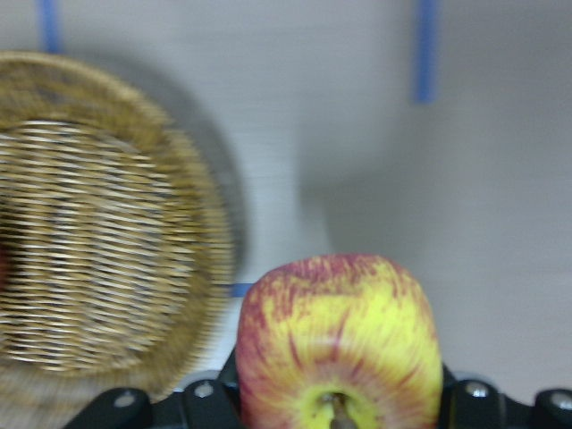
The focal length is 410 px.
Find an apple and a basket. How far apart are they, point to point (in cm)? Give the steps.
Apple: pixel (338, 344), depth ≈ 10.3 cm
Basket: pixel (116, 240), depth ≈ 27.7 cm
Offset across the image ≈ 12.8 cm
Depth offset = 27.7 - 10.3 = 17.4 cm
Straight-line distance = √(offset across the image² + depth offset²) = √(12.8² + 17.4²) = 21.6 cm
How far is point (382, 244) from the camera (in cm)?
27.6
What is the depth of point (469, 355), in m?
0.286
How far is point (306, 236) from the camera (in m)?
0.277
